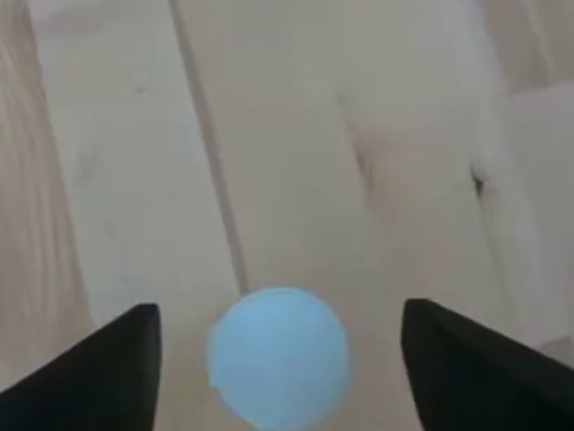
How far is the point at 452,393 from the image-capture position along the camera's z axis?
0.290 feet

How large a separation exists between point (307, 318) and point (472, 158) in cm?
9.9

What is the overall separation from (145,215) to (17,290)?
1.71 inches

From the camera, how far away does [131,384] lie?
82 millimetres

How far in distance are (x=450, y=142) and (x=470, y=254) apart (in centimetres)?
3.5

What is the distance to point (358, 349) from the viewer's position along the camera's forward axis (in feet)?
0.566

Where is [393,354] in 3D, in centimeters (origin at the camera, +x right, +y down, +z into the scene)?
(3.0, 4.0, 17.3)

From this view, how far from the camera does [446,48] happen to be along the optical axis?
19.3 centimetres

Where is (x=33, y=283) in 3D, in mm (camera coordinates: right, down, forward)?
(-74, 20, 167)

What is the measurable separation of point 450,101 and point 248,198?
7.0 centimetres

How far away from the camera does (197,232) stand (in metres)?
0.174

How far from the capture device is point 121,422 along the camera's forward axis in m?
0.079

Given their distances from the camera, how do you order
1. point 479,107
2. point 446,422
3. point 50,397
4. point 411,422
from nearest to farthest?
point 50,397 → point 446,422 → point 411,422 → point 479,107

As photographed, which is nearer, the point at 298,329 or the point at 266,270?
the point at 298,329

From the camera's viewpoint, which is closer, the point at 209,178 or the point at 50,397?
the point at 50,397

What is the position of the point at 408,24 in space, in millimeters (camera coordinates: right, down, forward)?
(38, -60, 194)

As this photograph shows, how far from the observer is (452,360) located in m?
0.088

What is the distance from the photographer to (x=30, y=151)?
17.4 centimetres

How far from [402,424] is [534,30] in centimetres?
12.9

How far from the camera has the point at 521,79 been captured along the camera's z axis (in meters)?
0.194

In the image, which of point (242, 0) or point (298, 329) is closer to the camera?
point (298, 329)

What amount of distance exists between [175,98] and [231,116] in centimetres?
1.9

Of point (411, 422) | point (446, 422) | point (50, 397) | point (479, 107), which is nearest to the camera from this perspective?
point (50, 397)
